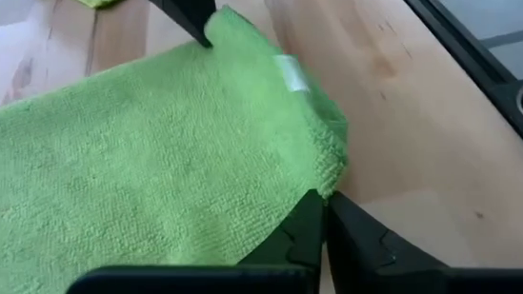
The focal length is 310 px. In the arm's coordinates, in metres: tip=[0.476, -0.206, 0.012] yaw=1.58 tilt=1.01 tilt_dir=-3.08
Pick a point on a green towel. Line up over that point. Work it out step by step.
Green towel: pixel (159, 160)
Going straight down, the gripper lands at: (330, 231)
Error right in the image ≈ -0.082 m
Error up in the image ≈ 0.038 m
Image right, in the arm's axes = (cos(yaw), sin(yaw)) = (cos(1.58), sin(1.58)) = (-0.009, 1.000)
Image up, in the arm's axes = (-sin(yaw), cos(yaw)) = (-1.000, -0.009)
Move = error right × image right + error up × image up = -0.082 × (-0.009, 1.000) + 0.038 × (-1.000, -0.009) = (-0.037, -0.082) m
Target = tip + move = (0.476, -0.206) + (-0.037, -0.082) = (0.439, -0.288) m
Distance to move = √((-0.037)² + (-0.082)²) = 0.090 m
Lined up to begin with (within 0.02 m)? 0.090 ≥ 0.02, so no
